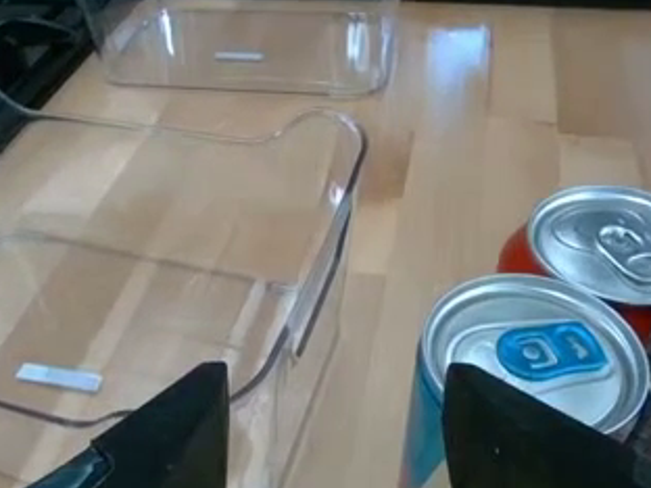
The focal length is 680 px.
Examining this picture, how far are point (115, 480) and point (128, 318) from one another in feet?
0.964

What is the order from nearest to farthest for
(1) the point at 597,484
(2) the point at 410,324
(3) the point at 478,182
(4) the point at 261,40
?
1. (1) the point at 597,484
2. (2) the point at 410,324
3. (3) the point at 478,182
4. (4) the point at 261,40

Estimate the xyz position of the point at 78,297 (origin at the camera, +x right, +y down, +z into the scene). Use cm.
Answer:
(-13.6, 2.9, 35.7)

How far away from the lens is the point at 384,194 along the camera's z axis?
0.422 metres

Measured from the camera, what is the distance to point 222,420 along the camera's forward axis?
0.091 meters

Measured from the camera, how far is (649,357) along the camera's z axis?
16.8 cm

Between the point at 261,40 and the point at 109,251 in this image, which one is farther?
the point at 261,40

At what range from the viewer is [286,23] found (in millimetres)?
480

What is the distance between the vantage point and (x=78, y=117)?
49.3 cm

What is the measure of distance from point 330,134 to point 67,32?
248 mm

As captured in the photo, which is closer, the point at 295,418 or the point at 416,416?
the point at 416,416

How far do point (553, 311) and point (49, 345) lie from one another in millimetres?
256

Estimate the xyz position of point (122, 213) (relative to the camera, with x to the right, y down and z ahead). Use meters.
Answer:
(-0.127, -0.019, 0.410)

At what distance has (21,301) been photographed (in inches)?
13.96

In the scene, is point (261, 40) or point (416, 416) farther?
point (261, 40)

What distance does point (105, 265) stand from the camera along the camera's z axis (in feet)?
1.233

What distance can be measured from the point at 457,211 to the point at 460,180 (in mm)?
31

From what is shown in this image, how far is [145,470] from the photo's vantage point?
67 mm

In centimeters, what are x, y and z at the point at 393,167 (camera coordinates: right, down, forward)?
(4.2, -4.8, 44.3)

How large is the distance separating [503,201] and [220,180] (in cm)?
17.5

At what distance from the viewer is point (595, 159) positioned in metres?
0.448

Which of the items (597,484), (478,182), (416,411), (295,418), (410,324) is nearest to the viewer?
(597,484)

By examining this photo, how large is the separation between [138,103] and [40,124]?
0.074 meters
